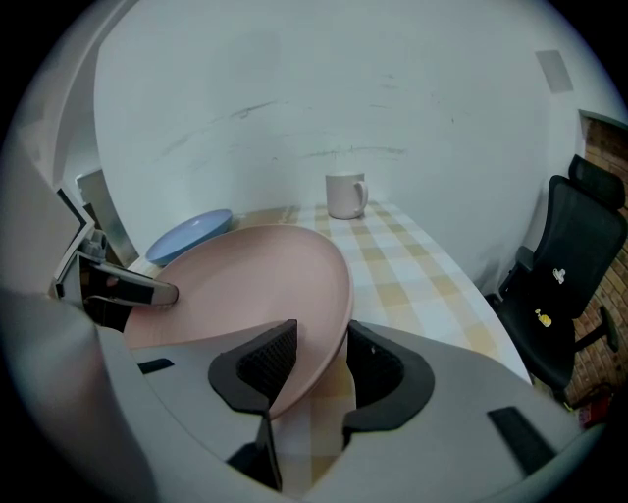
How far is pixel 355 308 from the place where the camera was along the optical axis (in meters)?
0.138

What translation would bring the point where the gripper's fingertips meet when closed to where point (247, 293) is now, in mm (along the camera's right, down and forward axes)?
(-76, -3, 49)

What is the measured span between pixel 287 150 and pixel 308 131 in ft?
0.237

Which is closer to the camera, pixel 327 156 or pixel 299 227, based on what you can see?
pixel 299 227

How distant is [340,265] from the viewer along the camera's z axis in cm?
13.8

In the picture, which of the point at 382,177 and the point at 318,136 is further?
the point at 382,177

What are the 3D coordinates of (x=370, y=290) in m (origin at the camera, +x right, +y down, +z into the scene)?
(0.054, 0.045, 0.154)

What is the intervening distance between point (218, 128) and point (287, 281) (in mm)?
467

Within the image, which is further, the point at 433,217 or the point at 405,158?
the point at 433,217

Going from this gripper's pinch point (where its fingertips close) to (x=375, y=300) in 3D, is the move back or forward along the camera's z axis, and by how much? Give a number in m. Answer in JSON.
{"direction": "forward", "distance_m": 0.036}

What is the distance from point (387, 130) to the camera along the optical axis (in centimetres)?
29.8

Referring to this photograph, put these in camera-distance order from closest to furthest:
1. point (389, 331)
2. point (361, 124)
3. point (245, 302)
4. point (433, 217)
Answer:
point (389, 331) → point (245, 302) → point (361, 124) → point (433, 217)

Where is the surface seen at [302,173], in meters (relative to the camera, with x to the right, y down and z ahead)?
(-0.048, -0.203, 0.370)

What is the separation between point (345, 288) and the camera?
0.402ft

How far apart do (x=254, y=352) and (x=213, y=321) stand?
4.81 inches

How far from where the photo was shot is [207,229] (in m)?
0.344

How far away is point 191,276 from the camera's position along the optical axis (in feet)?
0.522

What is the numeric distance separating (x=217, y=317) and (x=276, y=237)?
12.1 centimetres

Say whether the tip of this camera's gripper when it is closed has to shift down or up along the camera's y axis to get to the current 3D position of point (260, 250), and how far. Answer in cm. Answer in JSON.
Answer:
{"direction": "up", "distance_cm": 5.2}

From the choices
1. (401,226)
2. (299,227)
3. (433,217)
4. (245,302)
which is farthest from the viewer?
(433,217)

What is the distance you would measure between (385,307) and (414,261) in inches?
3.42

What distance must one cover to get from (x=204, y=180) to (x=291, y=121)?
1.052 ft

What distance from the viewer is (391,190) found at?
381mm

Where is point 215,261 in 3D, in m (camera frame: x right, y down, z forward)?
(-0.144, 0.017, 0.177)

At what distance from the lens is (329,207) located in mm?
315

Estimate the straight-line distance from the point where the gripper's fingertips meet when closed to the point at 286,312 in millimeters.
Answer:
42

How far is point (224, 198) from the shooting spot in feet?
1.339
